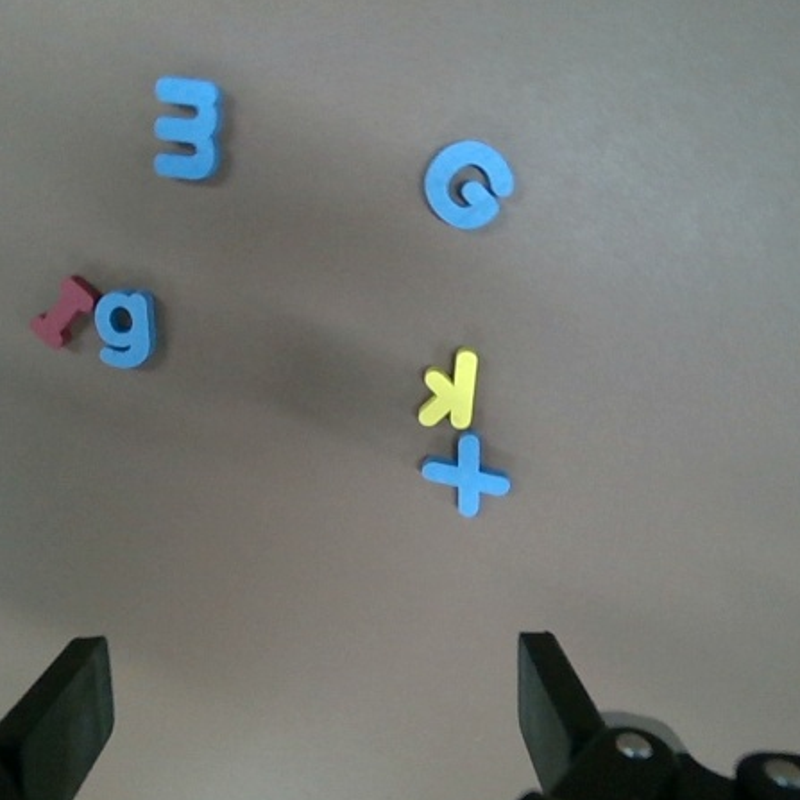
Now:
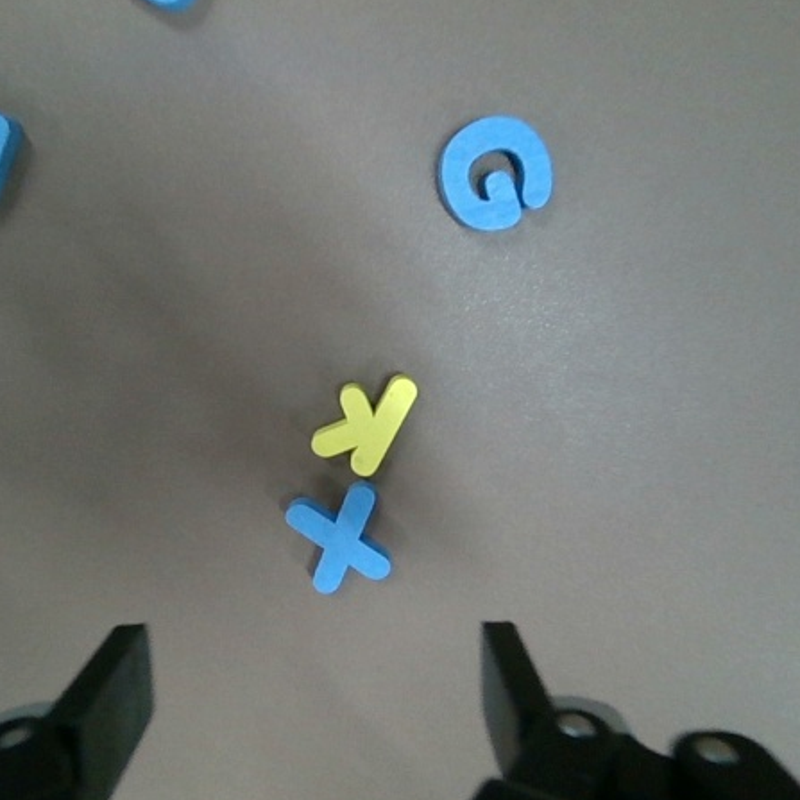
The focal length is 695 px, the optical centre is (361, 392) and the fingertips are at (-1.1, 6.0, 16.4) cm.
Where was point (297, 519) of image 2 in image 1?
[431, 474]
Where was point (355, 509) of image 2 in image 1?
[467, 452]
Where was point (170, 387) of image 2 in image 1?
[311, 417]
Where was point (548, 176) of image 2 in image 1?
[506, 169]
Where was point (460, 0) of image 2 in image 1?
[394, 75]
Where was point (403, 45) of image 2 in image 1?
[368, 122]
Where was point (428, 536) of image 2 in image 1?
[529, 453]
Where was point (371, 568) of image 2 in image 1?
[496, 488]
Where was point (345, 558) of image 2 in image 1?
[475, 487]
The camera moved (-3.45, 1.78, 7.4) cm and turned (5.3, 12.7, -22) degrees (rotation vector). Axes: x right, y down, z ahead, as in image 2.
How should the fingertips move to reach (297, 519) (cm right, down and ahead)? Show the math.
In image 1: (431, 474)
Lens distortion: small
Corrected for the turn = (431, 474) rotated by (-5.3, -12.7, 22) degrees = (231, 531)
Parallax in x = 231 - 297 = -66 px
Pixels from centre = 231 - 361 = -130 px
Depth = (focal length * move right - pixels from centre * move ahead) / parallax = (695 * (-3.45) - (-130) * 7.4) / (-66) = (-2397.75 - (-962)) / (-66) = -1435.75 / (-66) = 21.8 cm
Right of the camera = (x - centre x) * depth / focal length = (297 - 361) * 21.8 / 695 = -2.0 cm
Down from the camera = (y - centre y) * depth / focal length = (519 - 392) * 21.8 / 695 = 4.0 cm
From the fingertips = (right, down, depth) - fingertips = (-2.0, 4.0, 21.8) - (-1.1, 6.0, 16.4) = (-0.9, -2.0, 5.4) cm
Between the fingers? no
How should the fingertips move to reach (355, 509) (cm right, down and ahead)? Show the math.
In image 1: (467, 452)
Lens distortion: small
Corrected for the turn = (467, 452) rotated by (-5.3, -12.7, 22) degrees = (273, 522)
Parallax in x = 273 - 355 = -82 px
Pixels from centre = 273 - 361 = -88 px
Depth = (focal length * move right - pixels from centre * move ahead) / parallax = (695 * (-3.45) - (-88) * 7.4) / (-82) = (-2397.75 - (-651.2)) / (-82) = -1746.55 / (-82) = 21.3 cm
Right of the camera = (x - centre x) * depth / focal length = (355 - 361) * 21.3 / 695 = -0.2 cm
Down from the camera = (y - centre y) * depth / focal length = (509 - 392) * 21.3 / 695 = 3.6 cm
From the fingertips = (right, down, depth) - fingertips = (-0.2, 3.6, 21.3) - (-1.1, 6.0, 16.4) = (0.9, -2.4, 4.9) cm
Between the fingers? no
